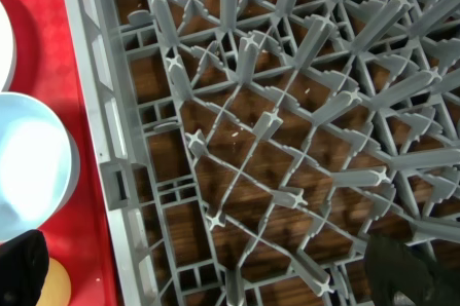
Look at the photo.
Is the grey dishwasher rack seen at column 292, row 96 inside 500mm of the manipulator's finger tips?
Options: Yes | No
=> Yes
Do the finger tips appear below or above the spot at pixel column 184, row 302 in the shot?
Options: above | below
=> above
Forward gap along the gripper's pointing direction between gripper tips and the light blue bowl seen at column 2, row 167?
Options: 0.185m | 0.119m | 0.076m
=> 0.185m
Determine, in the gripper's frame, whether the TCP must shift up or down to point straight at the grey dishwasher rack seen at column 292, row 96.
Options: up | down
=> down
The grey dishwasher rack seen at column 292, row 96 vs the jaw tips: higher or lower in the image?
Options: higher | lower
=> higher
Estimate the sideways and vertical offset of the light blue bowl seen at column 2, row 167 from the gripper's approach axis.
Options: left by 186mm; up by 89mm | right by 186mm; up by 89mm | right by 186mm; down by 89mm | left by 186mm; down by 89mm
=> left by 186mm; down by 89mm
